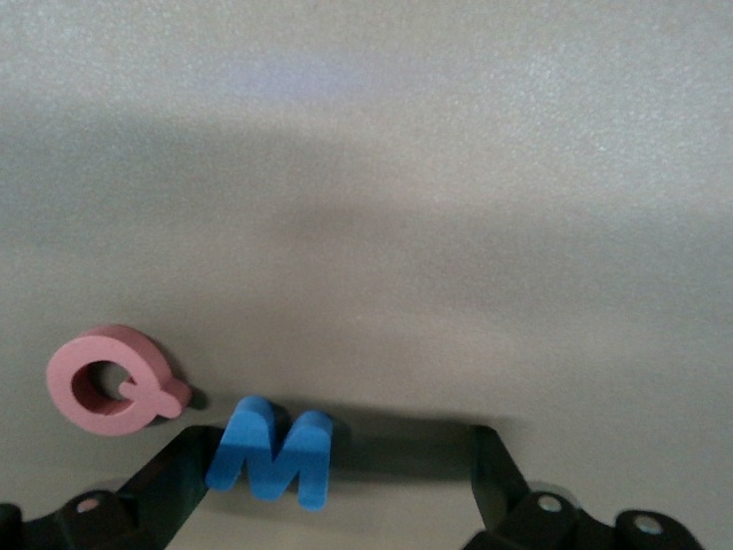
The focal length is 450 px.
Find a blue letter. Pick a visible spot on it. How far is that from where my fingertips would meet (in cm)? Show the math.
Where the fingertips would meet: pixel (342, 447), depth ≈ 16.4 cm
Blue letter: pixel (247, 440), depth ≈ 13.3 cm
Forward = object depth - fingertip depth = 13.3 - 16.4 = -3.1 cm
Right of the fingertips ≈ -2.6 cm
Down from the fingertips ≈ -1.4 cm
Total distance = √(forward² + right² + down²) = √((-3.1)² + (-2.6)² + (-1.4)²) = 4.3 cm
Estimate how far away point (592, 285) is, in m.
0.13
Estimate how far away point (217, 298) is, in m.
0.13
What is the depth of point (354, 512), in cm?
15.1
